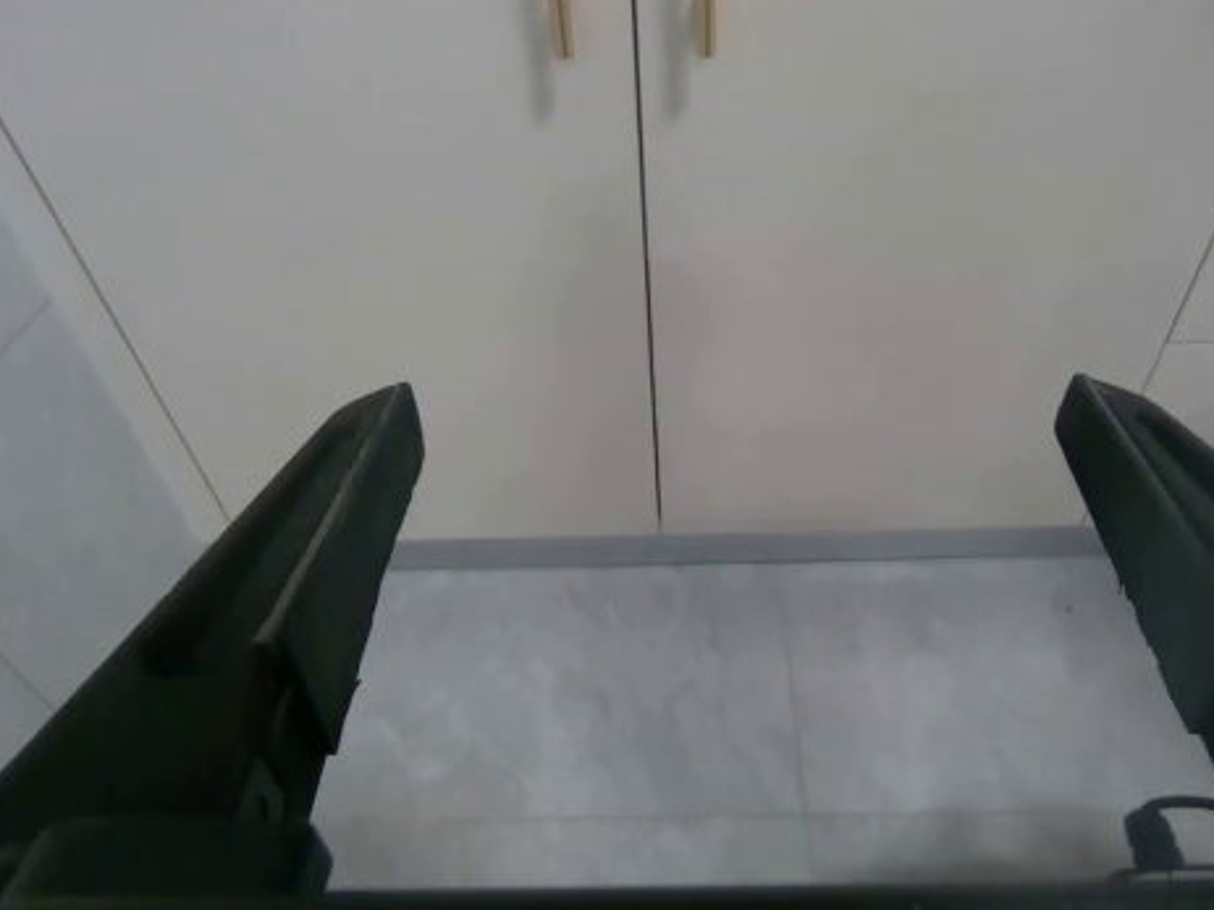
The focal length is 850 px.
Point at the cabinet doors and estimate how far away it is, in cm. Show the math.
Position in the image: (895, 229)
Edge pixels: (651, 249), (1207, 249)
Size in pixels = 1207 − 651 = 556 px
Physical size ≈ 42.7 cm
Distance from the camera = focal length × physical size / size in pixels = 850 × 42.7 / 556 = 65.3 cm
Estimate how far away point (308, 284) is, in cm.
63.7
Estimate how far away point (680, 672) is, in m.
0.890
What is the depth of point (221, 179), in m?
0.574
